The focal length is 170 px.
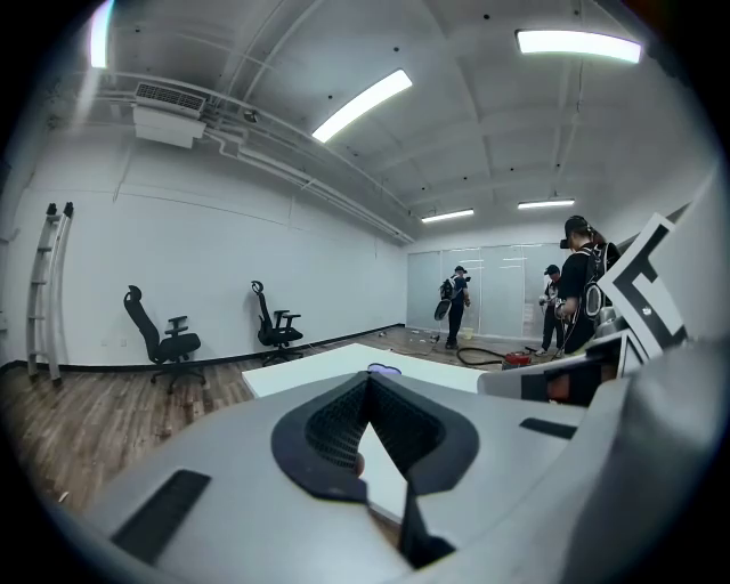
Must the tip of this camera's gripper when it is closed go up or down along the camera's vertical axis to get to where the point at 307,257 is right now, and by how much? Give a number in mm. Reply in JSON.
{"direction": "up", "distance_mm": 638}

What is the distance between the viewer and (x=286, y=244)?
2617 mm

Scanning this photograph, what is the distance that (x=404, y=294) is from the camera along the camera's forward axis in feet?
17.737

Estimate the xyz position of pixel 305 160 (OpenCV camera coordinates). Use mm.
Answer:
(-1070, -2324, 2546)

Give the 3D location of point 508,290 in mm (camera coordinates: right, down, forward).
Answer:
(3500, -1, 3509)

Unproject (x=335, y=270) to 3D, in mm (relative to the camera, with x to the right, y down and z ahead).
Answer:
(-589, -392, 3411)

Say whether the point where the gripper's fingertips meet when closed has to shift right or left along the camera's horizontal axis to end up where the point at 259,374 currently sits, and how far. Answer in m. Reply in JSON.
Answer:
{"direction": "left", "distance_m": 0.363}

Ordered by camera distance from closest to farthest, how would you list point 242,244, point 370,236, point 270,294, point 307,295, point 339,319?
point 242,244 < point 270,294 < point 307,295 < point 339,319 < point 370,236

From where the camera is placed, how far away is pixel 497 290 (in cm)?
367.0

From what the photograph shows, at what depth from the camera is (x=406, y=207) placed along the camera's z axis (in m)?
3.570

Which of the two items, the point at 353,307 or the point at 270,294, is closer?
the point at 270,294

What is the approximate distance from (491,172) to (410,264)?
3324 millimetres

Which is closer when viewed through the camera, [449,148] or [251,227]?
[251,227]

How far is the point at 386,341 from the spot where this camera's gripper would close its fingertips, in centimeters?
364.5

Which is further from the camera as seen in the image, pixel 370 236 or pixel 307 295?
pixel 370 236

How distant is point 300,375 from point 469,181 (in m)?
4.590

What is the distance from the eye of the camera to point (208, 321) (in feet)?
5.705

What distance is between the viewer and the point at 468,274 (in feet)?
13.686

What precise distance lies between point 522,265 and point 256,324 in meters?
5.633

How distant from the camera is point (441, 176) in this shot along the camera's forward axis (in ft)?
10.841

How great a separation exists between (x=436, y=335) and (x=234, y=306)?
166.46 inches

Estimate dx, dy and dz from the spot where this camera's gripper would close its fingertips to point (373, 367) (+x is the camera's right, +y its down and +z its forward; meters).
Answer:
(0.019, 0.196, 0.414)

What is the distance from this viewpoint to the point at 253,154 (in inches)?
63.44

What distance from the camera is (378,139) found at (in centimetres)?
247.9

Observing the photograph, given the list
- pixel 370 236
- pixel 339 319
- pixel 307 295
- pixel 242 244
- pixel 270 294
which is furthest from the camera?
pixel 370 236

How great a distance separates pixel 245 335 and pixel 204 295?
2.559 feet

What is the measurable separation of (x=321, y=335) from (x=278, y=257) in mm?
1603
